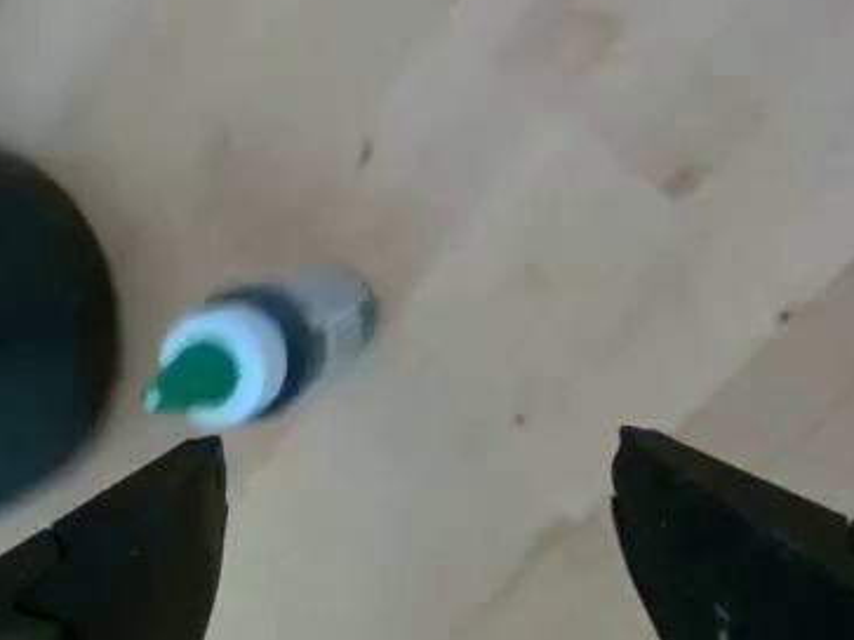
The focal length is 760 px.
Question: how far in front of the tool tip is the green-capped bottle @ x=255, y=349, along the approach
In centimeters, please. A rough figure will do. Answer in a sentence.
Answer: The fingertips would draw level with the green-capped bottle @ x=255, y=349 after a forward move of 6 centimeters.

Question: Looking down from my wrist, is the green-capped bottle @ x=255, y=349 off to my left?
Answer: yep

